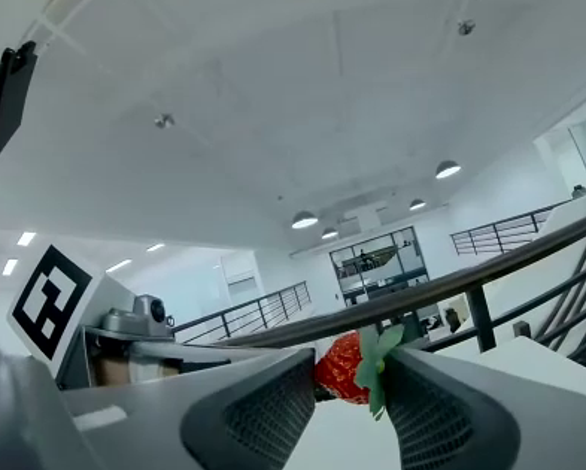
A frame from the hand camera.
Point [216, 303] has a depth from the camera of 6.05 meters.
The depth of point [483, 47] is 1.96 meters.
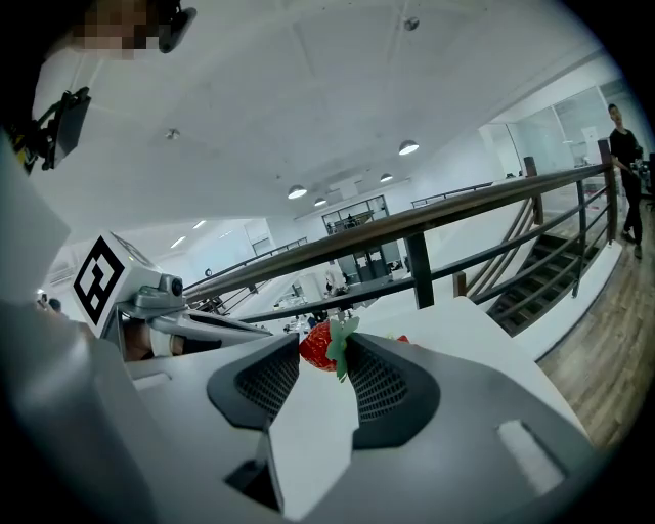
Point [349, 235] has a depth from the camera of 0.46 meters.
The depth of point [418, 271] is 0.46 meters.
